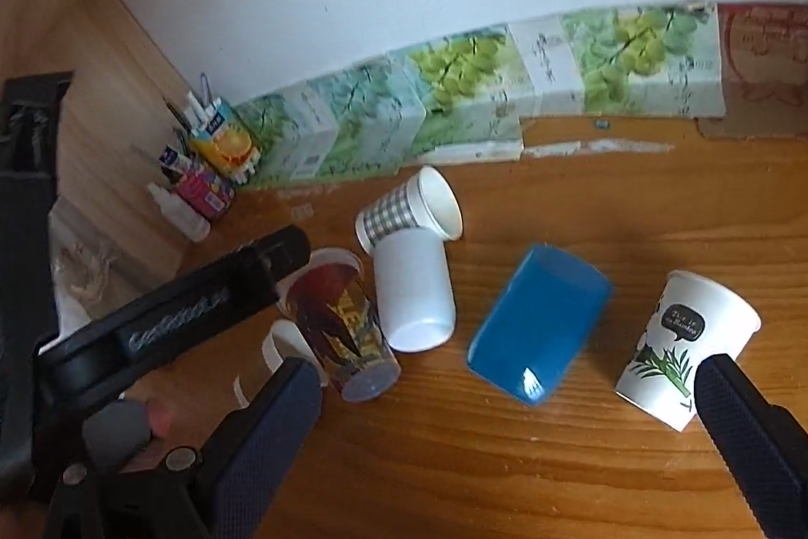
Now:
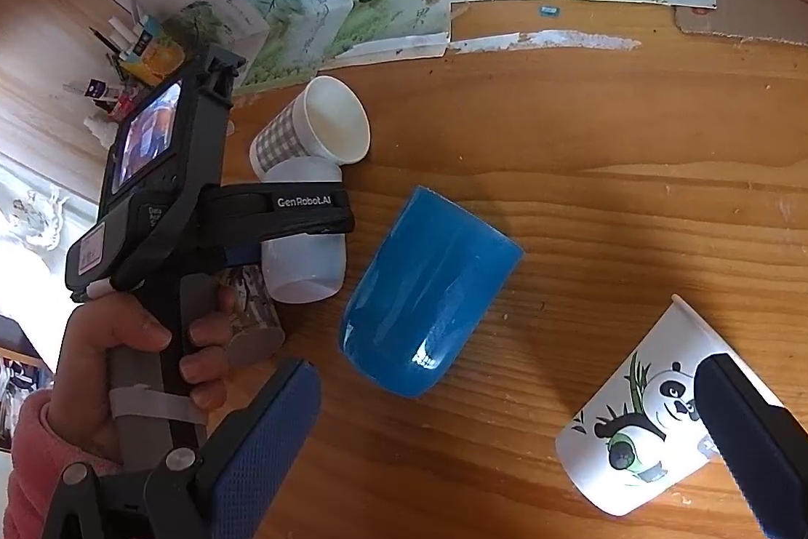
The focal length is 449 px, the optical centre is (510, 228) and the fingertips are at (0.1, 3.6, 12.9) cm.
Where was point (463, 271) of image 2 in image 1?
[574, 303]
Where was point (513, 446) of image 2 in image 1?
[611, 443]
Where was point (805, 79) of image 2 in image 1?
[795, 160]
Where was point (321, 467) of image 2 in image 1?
[425, 491]
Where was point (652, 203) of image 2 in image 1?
[695, 256]
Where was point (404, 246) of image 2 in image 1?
[527, 286]
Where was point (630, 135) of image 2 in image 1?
[674, 211]
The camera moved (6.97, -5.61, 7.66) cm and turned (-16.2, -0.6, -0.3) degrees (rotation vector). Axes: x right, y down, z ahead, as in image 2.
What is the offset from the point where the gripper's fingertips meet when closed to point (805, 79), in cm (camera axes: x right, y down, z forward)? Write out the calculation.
Match in image 1: (795, 160)
Lens distortion: too large to triangulate
Depth ~ 23.6 cm
Right of the camera ~ 19.4 cm
Down from the camera ~ -9.8 cm
From the fingertips = (right, down, depth) - fingertips = (19.4, -9.8, 23.6) - (0.1, 3.6, 12.9) = (19.3, -13.4, 10.7) cm
If I closed now, would that point be between the fingertips? no
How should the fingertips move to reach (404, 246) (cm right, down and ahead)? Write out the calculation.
Match in image 1: (527, 286)
Lens distortion: small
Corrected for the turn = (527, 286) rotated by (16.2, 0.6, 0.3) degrees = (532, 158)
Disparity in x = 532 - 404 = 128 px
Pixels from centre = 532 - 510 = 22 px
Depth = (focal length * move right - pixels from centre * move ahead) / disparity = (449 * 6.97 - 22 * 7.66) / 128 = (3129.53 - 168.52) / 128 = 2961.01 / 128 = 23.1 cm
Right of the camera = (x - centre x) * depth / focal length = (404 - 510) * 23.1 / 449 = -5.5 cm
Down from the camera = (y - centre y) * depth / focal length = (246 - 228) * 23.1 / 449 = 0.9 cm
From the fingertips = (right, down, depth) - fingertips = (-5.5, 0.9, 23.1) - (0.1, 3.6, 12.9) = (-5.6, -2.7, 10.2) cm
If I closed now, would that point be between the fingertips? no
